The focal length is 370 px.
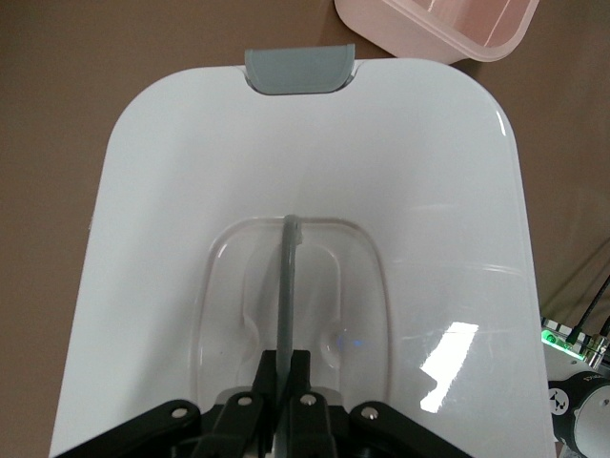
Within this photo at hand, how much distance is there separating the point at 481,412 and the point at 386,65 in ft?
0.563

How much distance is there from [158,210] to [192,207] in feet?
0.056

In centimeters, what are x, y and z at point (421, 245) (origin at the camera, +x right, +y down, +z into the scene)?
(5.7, 0.6, 18.4)

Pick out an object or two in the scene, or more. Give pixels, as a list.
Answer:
- recessed clear handle (291, 286)

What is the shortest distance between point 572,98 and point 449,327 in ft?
2.186

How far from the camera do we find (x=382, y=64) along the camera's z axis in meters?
0.192

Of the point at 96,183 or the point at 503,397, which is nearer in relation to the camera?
the point at 503,397

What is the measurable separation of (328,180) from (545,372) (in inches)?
5.20

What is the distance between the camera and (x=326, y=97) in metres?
0.196

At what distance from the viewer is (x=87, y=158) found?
0.442 meters

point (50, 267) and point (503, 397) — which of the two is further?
point (50, 267)

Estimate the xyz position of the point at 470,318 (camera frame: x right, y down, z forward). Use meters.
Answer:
(0.076, 0.040, 0.171)

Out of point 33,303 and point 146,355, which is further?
point 33,303

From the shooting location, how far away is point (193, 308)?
192 millimetres

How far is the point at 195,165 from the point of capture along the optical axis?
0.199 metres

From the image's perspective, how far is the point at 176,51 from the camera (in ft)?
1.495

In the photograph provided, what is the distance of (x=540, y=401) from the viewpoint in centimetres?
15.5

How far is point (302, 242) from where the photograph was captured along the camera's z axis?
0.636 feet
